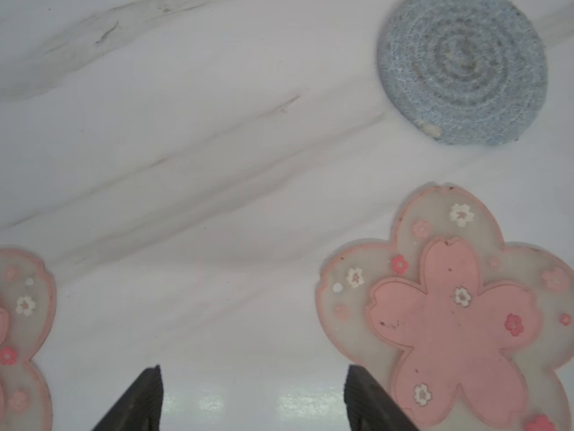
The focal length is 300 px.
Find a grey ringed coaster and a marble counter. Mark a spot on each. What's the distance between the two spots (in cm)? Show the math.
Grey ringed coaster: pixel (462, 64), depth ~ 19.4 cm
Marble counter: pixel (157, 143), depth ~ 18.8 cm
Gap in the image plane ~ 20.4 cm
Depth gap = 19.4 - 18.8 = 0.6 cm
Straight-line distance = sqrt(gap in the image plane**2 + depth gap**2) = sqrt(20.4**2 + 0.6**2) = 20.4 cm
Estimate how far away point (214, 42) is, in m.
0.20
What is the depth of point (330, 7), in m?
0.20
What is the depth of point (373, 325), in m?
0.17
